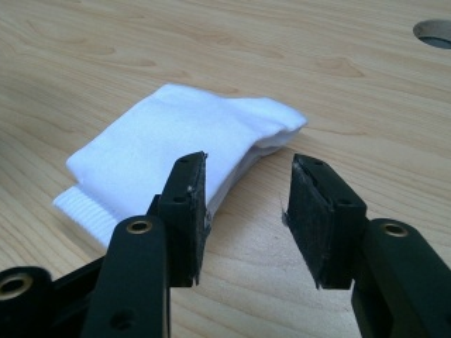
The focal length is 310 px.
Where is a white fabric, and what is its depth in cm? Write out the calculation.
Location: (185, 121)
Endpoints: (87, 228), (250, 98)
Apparent size = √((250 - 87)² + (228 - 98)²) = 208 px
Real size ≈ 11.3 cm
Distance from the camera = focal length · real size / apparent size = 310 · 11.3 / 208 = 16.8 cm
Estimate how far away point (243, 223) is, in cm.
16.9
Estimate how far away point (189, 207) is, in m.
0.073
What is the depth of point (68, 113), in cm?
23.8
